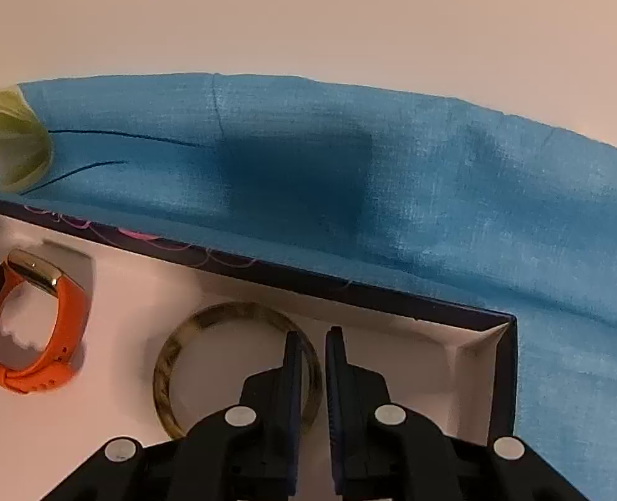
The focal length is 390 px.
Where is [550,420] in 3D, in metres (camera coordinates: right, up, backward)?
(0.092, -0.065, -0.116)

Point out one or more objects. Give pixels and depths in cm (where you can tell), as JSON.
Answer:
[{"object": "box", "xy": [490, 379], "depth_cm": 11.4}, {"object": "watch", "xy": [58, 316]}]

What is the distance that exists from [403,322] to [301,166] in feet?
0.29

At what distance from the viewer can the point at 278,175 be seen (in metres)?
0.18

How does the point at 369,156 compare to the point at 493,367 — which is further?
the point at 369,156

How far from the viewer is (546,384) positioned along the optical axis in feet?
0.41

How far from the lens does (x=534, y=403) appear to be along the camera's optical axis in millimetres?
120

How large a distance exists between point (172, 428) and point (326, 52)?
167mm

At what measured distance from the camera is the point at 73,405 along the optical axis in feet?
0.42

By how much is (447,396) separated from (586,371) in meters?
0.07

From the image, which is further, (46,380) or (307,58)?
(307,58)

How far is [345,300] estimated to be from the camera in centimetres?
12.9

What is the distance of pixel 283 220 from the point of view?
0.650 ft

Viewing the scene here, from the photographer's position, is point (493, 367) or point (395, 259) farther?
point (395, 259)

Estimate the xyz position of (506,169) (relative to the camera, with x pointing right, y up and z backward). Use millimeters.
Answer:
(88, 36, -153)

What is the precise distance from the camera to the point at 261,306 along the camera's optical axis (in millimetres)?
143

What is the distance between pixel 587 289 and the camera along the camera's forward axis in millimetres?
147

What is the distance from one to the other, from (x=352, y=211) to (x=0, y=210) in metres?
0.19
